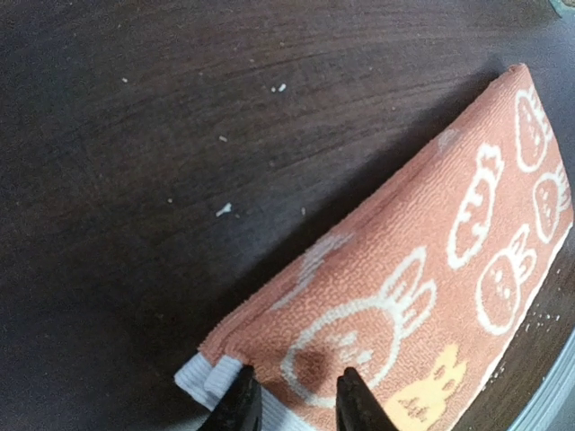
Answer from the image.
Which has the larger distance to the camera, the spot at pixel [532, 291] or the spot at pixel [91, 12]?
Answer:
That's the spot at pixel [532, 291].
Looking at this photo, what's the depth of the spot at pixel [80, 42], in cm?
Answer:
Its depth is about 7.4 centimetres.
Please determine how far apart the spot at pixel [108, 236] and the spot at pixel [87, 154] are. [cm]
Answer:
Straight line: 2.7 centimetres.
What's the z-distance of the spot at pixel [304, 304] from the camera, in cm?
Answer:
Close to 8.8 centimetres.
the camera and the spot at pixel [108, 236] more than 20 centimetres apart? Answer yes or no.
Answer:
No.
How much distance separates the camera from the spot at pixel [237, 65], in cm?
Answer:
Estimated at 9.5 centimetres.
Is distance camera to the spot at pixel [87, 154] smaller than 4 centimetres? Answer yes or no.
Answer:
No.
Taking depth into account, what's the distance between the spot at pixel [80, 42] and the spot at pixel [237, 65], in cm?
Answer:
About 5.9 centimetres, straight-line.
